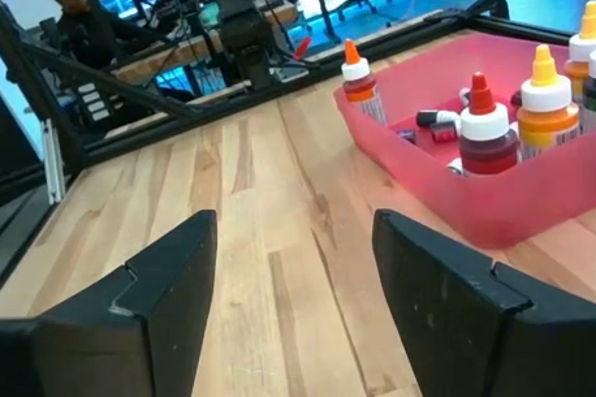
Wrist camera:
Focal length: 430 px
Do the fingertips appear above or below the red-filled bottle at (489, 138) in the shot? The fingertips appear below the red-filled bottle at (489, 138) in the shot.
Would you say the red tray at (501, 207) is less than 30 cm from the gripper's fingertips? yep
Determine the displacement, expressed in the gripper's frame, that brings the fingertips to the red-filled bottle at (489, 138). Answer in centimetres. Shift 13.6 cm to the right, 2.6 cm down and 16.9 cm forward.
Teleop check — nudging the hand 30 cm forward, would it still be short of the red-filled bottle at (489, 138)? nope
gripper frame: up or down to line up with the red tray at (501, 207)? To aim directly at the red tray at (501, 207), the end effector must shift, in its own frame, down.
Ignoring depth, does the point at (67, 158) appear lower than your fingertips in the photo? Nope.
